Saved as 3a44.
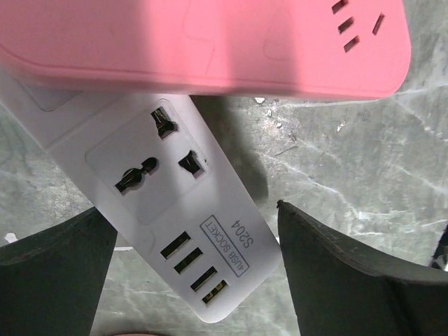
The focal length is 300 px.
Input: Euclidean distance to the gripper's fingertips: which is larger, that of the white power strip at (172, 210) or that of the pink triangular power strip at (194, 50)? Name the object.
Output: pink triangular power strip
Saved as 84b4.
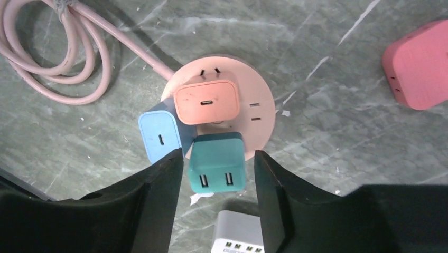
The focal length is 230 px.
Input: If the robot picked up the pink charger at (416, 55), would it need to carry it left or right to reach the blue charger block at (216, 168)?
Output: left
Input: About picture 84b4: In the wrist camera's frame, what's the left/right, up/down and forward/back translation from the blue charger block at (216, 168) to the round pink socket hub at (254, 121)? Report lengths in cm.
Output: right by 3.1 / up by 3.3 / forward by 4.0
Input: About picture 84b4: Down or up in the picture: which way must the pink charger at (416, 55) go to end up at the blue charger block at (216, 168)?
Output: down
